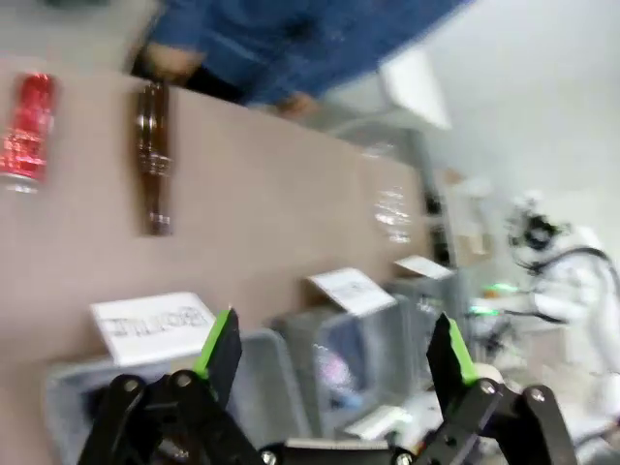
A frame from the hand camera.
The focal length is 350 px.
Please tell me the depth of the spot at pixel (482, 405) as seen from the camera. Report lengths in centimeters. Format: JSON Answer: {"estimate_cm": 8.5}
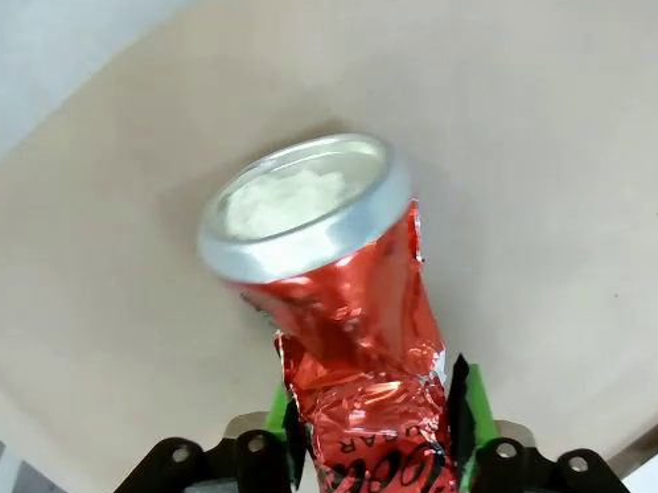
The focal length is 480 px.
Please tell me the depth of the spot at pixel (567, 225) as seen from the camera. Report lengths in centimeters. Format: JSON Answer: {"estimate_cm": 15.1}
